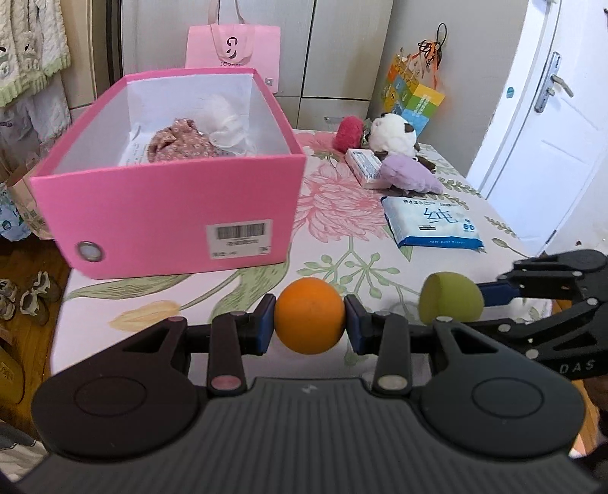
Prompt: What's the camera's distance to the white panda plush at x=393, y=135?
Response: Its depth is about 0.383m.

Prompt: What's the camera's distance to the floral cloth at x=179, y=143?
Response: Its depth is about 0.315m.

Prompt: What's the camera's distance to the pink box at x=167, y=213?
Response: Its depth is about 0.177m.

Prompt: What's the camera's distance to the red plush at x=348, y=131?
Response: Its depth is about 0.407m.

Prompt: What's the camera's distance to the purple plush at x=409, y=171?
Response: Its depth is about 0.319m.

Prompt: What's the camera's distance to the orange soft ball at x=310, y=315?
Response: Its depth is about 0.134m.

